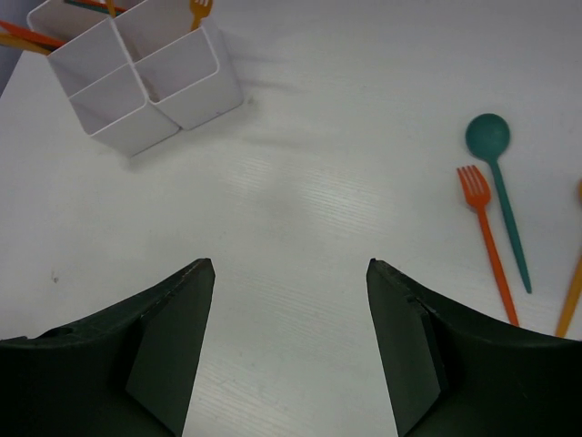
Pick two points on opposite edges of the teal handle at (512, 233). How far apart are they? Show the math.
Real size ≈ 12.9 cm
Edge pixels: (493, 161), (529, 294)
Size in pixels = sqrt((529 - 493)^2 + (294 - 161)^2) = 138 px
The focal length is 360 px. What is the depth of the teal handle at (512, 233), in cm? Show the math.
Distance from the camera = focal length * real size / size in pixels = 360 * 12.9 / 138 = 33.7 cm
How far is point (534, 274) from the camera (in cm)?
32.3
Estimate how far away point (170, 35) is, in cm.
44.3
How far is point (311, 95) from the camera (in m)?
0.436
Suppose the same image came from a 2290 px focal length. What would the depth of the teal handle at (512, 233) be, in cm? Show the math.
Distance from the camera = focal length * real size / size in pixels = 2290 * 12.9 / 138 = 214.1 cm
